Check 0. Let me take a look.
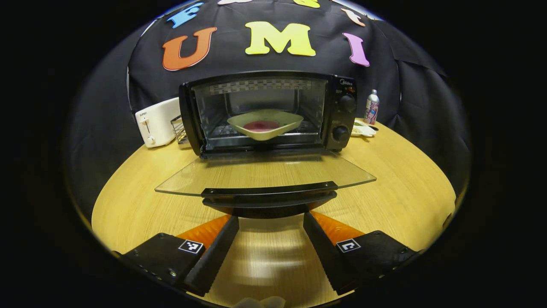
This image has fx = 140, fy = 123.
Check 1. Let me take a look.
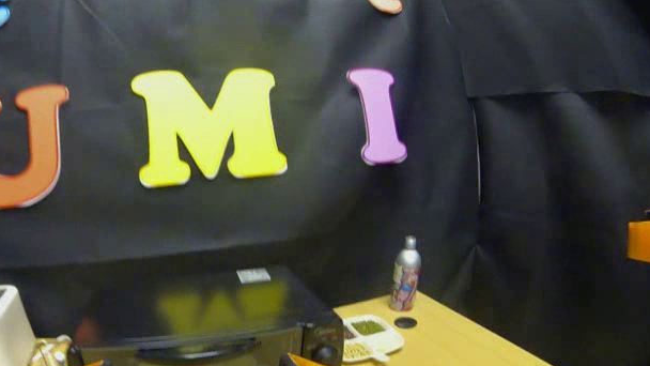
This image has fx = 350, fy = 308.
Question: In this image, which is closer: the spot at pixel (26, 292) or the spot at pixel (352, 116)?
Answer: The spot at pixel (26, 292).

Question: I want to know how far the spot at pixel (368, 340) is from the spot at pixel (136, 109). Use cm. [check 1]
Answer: About 68.5 cm.

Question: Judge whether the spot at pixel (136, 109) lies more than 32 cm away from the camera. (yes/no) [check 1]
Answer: yes

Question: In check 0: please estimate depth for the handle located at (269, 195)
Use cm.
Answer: Roughly 10.1 cm from the viewpoint.

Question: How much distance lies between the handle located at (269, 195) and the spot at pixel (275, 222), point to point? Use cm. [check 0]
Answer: They're about 8.0 cm apart.

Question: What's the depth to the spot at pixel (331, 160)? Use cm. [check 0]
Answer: I'd estimate 26.1 cm.

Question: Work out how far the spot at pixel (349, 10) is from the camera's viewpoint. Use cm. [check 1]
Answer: About 88.0 cm from the camera.

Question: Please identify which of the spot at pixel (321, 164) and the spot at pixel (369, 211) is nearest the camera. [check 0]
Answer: I'd say the spot at pixel (369, 211).

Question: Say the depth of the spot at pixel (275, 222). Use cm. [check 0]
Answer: 15.4 cm or so.

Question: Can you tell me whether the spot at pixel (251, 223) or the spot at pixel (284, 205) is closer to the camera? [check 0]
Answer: The spot at pixel (284, 205), I think.

